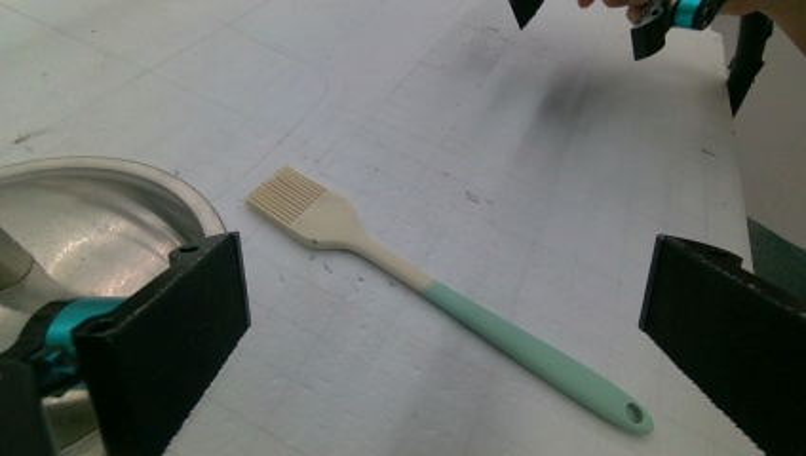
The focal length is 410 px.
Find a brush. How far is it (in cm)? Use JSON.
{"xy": [303, 208], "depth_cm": 19.9}
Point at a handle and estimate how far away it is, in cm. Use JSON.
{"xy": [580, 384], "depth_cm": 17.0}
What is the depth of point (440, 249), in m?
0.206
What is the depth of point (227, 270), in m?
0.090
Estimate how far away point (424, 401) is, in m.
0.161
